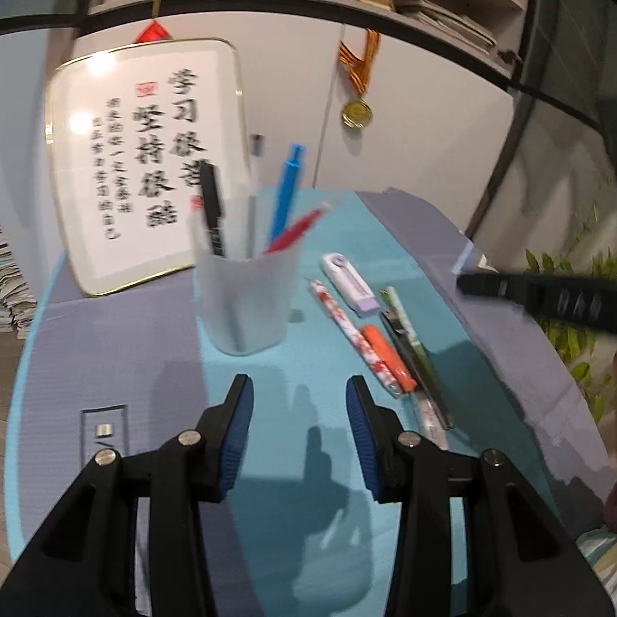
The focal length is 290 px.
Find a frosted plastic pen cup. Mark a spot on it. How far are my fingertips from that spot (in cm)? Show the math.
Where the fingertips would meet: pixel (303, 385), depth ≈ 13.1 cm
Frosted plastic pen cup: pixel (245, 296), depth ≈ 17.4 cm
Forward = object depth - fingertip depth = 17.4 - 13.1 = 4.3 cm
Right of the fingertips ≈ -3.5 cm
Down from the fingertips ≈ -4.3 cm
Straight-line distance = √(forward² + right² + down²) = √(4.3² + (-3.5)² + (-4.3)²) = 7.0 cm
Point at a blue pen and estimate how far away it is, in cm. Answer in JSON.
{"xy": [292, 165], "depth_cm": 14.4}
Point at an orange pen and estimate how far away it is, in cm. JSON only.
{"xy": [371, 332], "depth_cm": 23.9}
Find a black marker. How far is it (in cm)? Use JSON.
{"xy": [208, 172], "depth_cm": 16.5}
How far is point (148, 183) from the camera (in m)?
0.221
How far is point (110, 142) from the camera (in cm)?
18.5
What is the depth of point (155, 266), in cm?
25.2
